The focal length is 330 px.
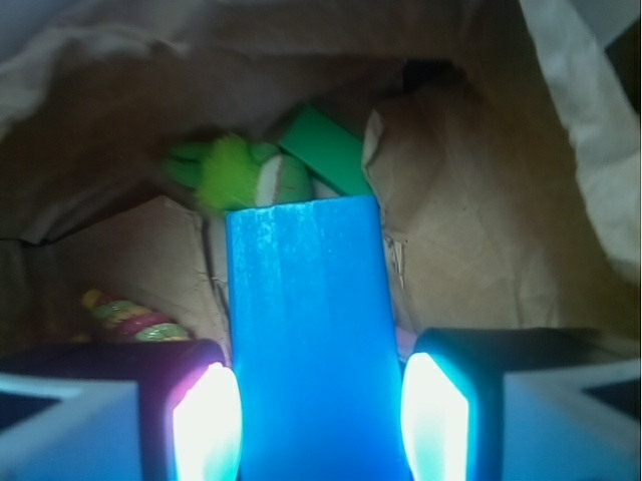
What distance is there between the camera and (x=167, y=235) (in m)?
0.203

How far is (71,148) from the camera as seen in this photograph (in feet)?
0.547

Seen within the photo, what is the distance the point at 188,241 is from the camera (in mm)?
202

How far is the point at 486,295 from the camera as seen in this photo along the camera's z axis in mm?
189

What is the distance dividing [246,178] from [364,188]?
6.7 cm

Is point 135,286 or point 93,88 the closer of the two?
point 93,88

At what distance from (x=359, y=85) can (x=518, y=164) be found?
10.1 cm

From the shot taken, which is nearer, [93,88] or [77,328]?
[93,88]

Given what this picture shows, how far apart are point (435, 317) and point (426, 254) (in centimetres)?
3.7

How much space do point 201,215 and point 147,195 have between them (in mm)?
36

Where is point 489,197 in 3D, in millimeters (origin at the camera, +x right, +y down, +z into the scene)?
(108, -28, 190)

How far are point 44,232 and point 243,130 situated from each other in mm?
142

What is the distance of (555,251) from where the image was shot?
0.531ft

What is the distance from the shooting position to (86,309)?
0.638 ft

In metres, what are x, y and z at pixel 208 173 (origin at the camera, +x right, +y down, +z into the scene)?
(-0.051, -0.038, 0.174)

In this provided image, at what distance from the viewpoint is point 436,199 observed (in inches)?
7.87

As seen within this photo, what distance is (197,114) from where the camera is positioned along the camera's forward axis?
0.597ft

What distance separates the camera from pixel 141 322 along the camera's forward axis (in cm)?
18.7

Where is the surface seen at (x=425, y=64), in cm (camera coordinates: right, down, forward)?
(7.1, -10.6, 18.8)

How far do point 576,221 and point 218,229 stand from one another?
0.622 ft
